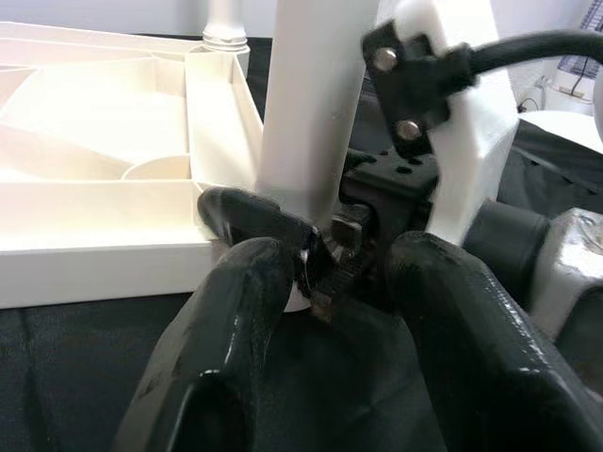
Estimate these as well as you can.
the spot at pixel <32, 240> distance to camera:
6.2 inches
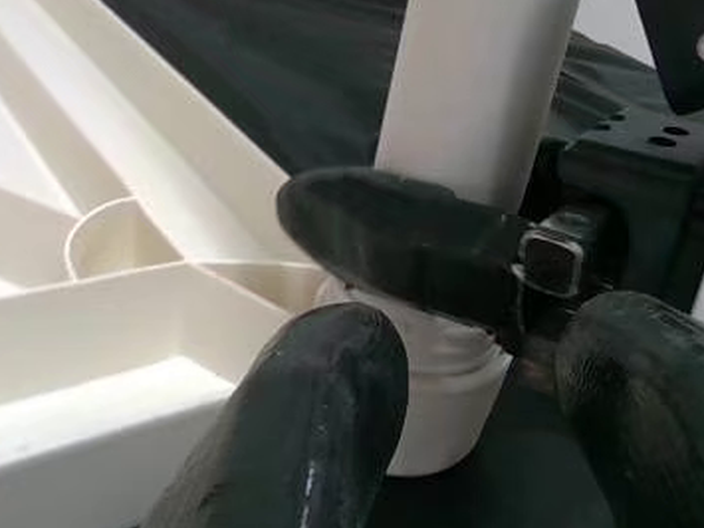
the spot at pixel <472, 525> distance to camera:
7.9 inches
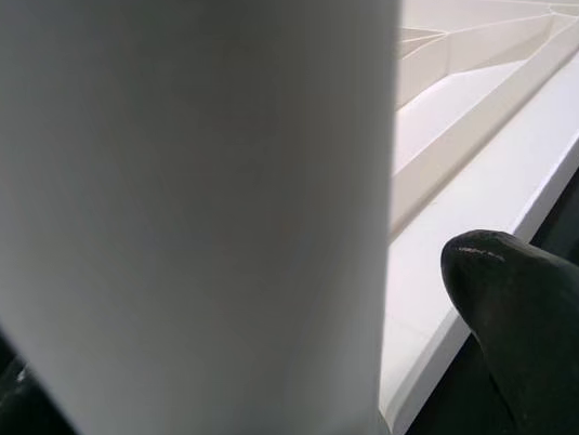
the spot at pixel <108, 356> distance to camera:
2.4 inches
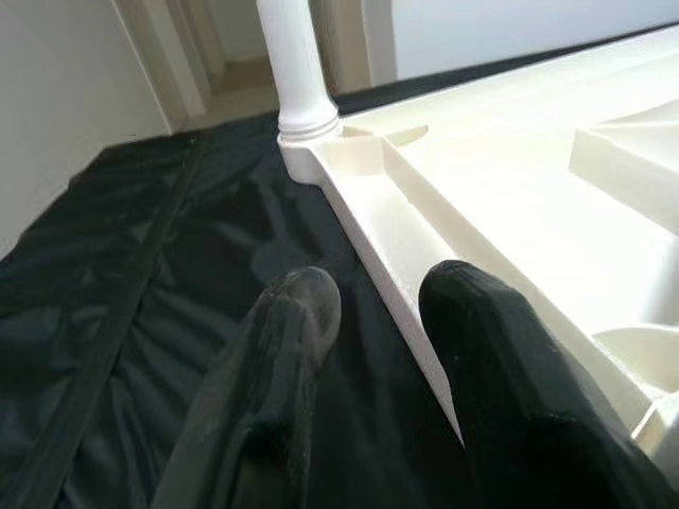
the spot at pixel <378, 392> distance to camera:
7.2 inches
